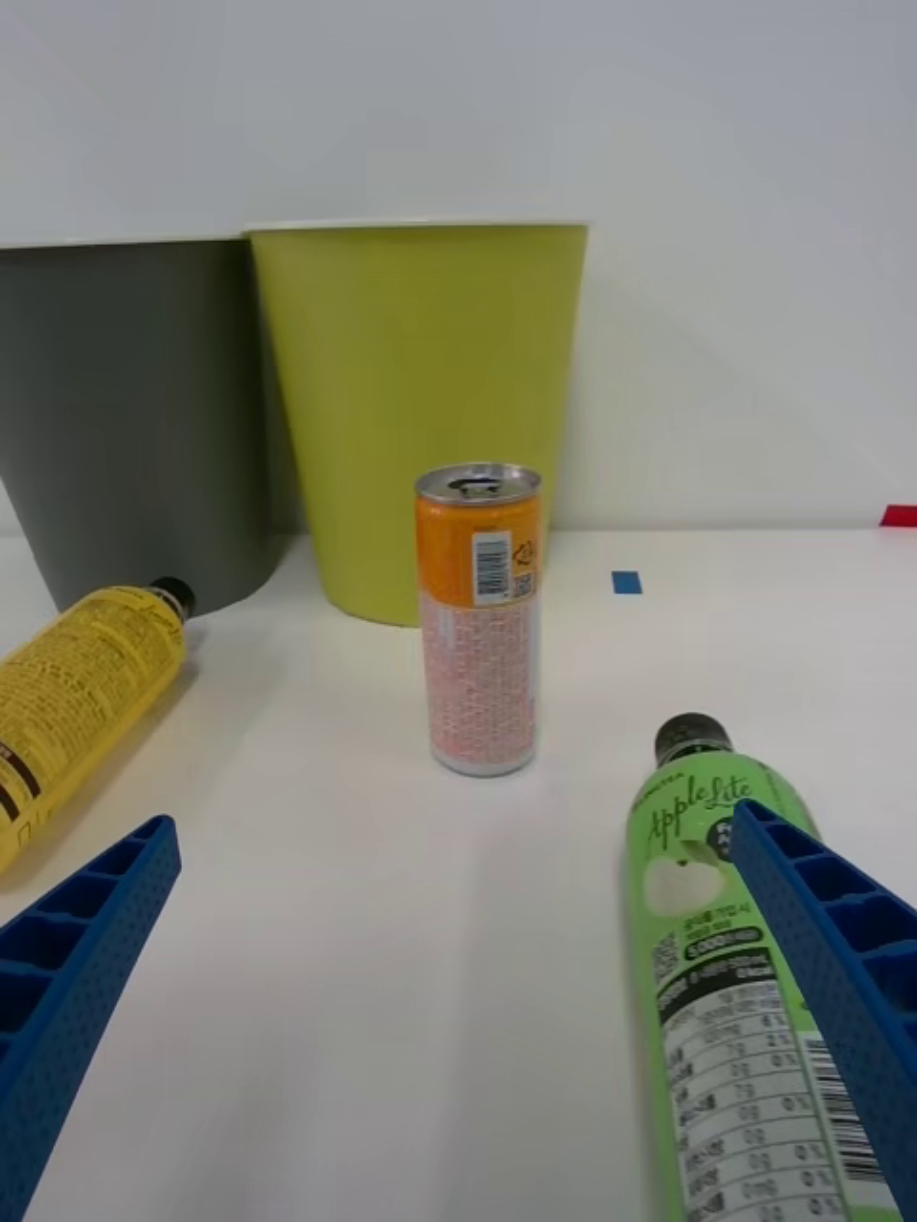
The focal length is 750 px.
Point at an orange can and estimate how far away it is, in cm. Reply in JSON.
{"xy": [480, 623], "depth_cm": 30.3}
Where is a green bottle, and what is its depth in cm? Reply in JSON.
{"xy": [717, 955], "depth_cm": 18.7}
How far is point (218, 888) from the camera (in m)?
0.288
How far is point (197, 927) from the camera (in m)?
0.272
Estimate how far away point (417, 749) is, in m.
0.364
